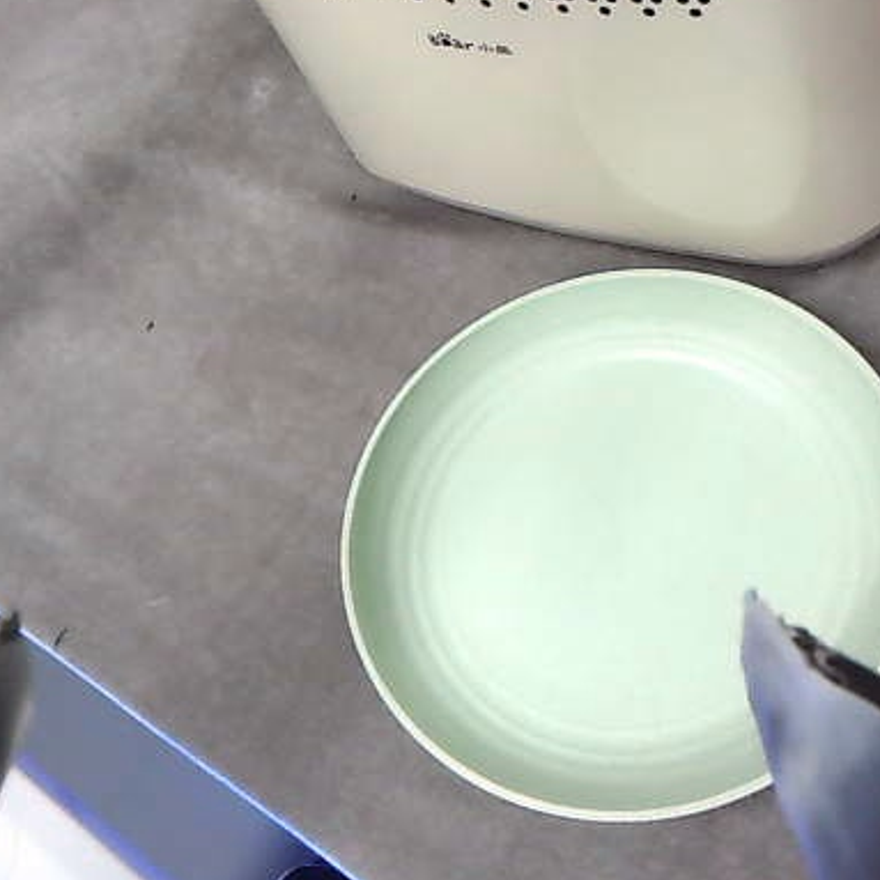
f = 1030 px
Question: To bring the plate located at x=635, y=449 to the middle of the view, should the viewport pan left or right?
Answer: right

Question: If you were moving the toaster instead, would you move it right or left, as the camera sees it, to put it dead centre?
Answer: left

Question: If you swept your gaze across the photo from one side edge to the other, which edge, left or right, should you start from to reach the toaster as early as possible?
Answer: right

Question: In a selfie-style mirrored version of this photo, is the plate located at x=635, y=449 on the right side?
Answer: no

